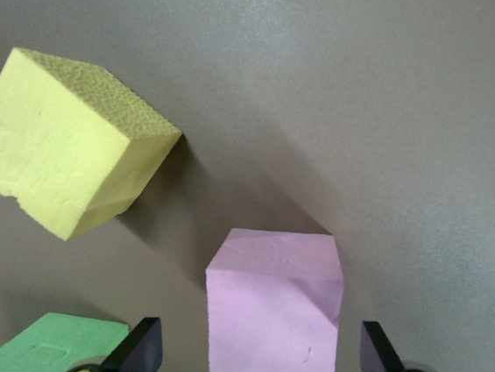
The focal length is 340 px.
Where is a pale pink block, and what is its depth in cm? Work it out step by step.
Location: (273, 304)
Opposite edges: (208, 302), (339, 312)
Size in pixels = sqrt((339 - 208)^2 + (312 - 302)^2) = 131 px
True size: about 6.2 cm
Depth = focal length * true size / size in pixels = 340 * 6.2 / 131 = 16.1 cm
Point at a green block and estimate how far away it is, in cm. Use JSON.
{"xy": [61, 341], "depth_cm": 21.5}
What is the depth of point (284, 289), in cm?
15.6
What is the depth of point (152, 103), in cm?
19.6
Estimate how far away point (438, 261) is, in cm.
20.8
